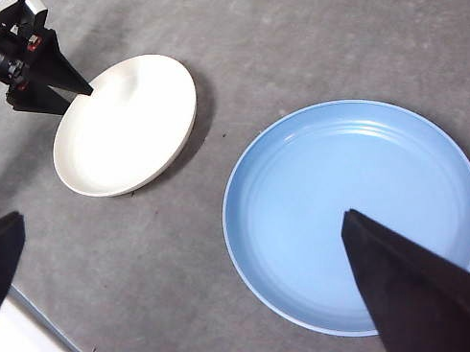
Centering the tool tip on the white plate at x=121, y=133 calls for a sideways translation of 77 mm left.
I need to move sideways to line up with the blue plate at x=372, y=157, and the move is 163 mm right.
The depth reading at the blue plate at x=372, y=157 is 375 mm.
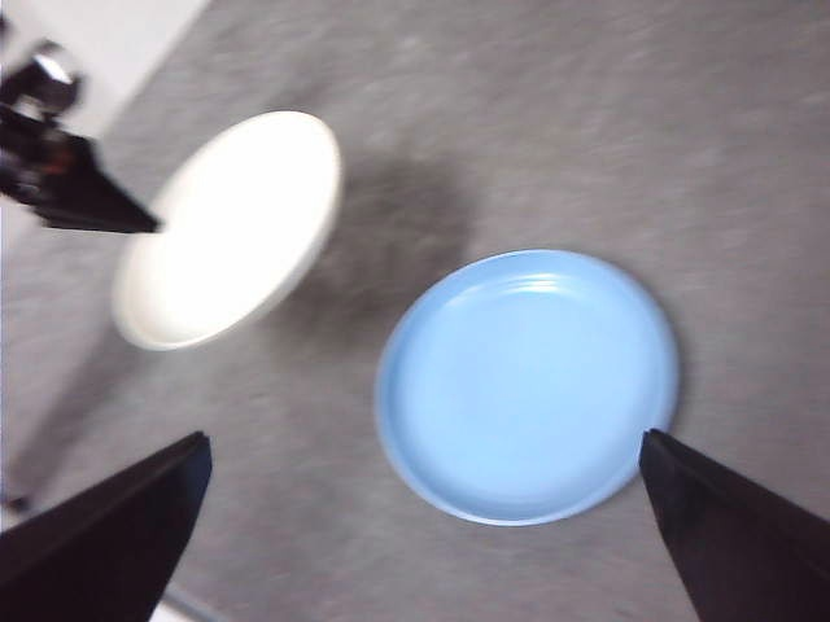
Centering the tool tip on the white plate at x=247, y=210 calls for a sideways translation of 135 mm left.
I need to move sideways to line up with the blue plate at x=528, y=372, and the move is 73 mm right.
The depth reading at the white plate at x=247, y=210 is 444 mm.
